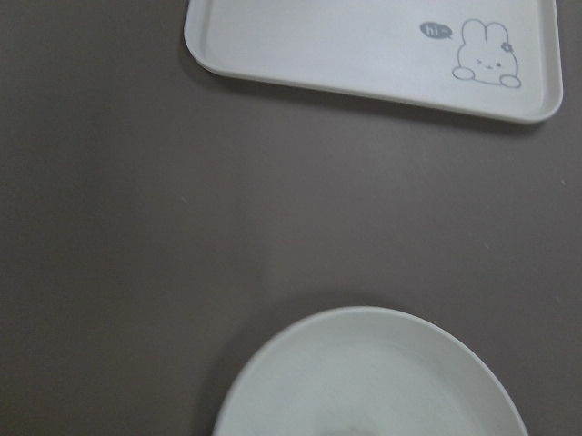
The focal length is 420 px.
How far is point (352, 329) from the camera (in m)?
0.272
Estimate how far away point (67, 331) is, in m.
0.266
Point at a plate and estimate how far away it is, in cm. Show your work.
Pixel: (467, 56)
Edge pixels: (199, 61), (559, 61)
Size in the image = 559 − 199 = 360 px
Real size ≈ 29.8 cm
Depth = focal length × real size / size in the image = 420 × 29.8 / 360 = 34.8 cm
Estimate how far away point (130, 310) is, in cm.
27.3
